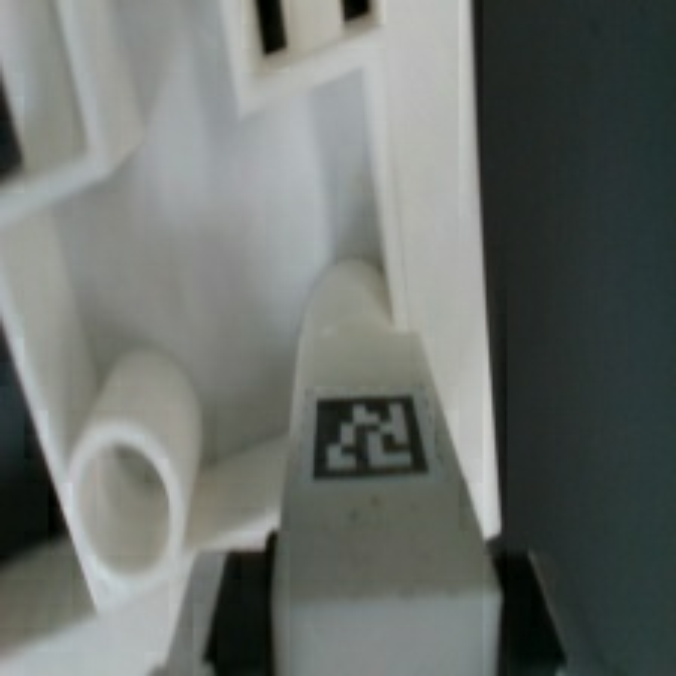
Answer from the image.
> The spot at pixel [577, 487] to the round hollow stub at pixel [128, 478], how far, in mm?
~164mm.
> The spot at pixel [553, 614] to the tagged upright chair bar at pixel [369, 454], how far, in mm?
~32mm.
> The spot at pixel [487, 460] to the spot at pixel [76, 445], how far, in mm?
~119mm.
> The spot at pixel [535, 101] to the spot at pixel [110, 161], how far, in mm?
~122mm.
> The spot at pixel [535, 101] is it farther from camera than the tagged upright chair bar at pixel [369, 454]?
Yes.
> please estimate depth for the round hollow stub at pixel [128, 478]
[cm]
~16.4cm.
